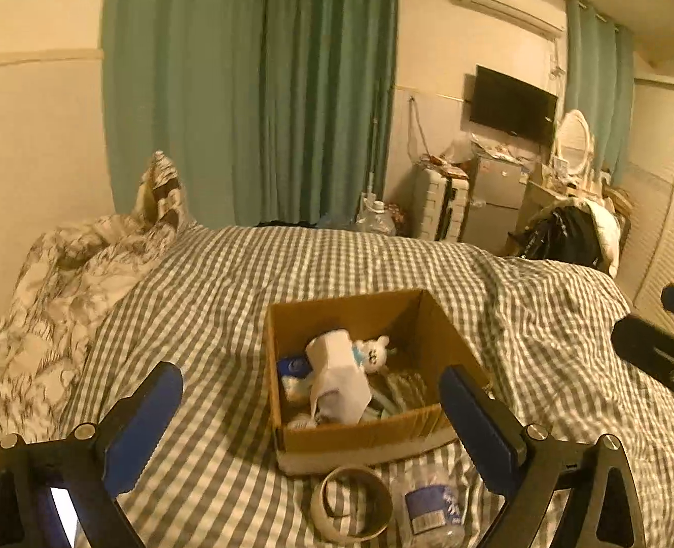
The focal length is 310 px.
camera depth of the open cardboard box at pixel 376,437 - 25.4 cm
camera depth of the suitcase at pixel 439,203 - 184.4 cm
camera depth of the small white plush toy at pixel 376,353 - 40.7 cm
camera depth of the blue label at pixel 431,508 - 21.8 cm
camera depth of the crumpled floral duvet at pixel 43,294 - 35.4 cm
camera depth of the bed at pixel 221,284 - 54.1 cm
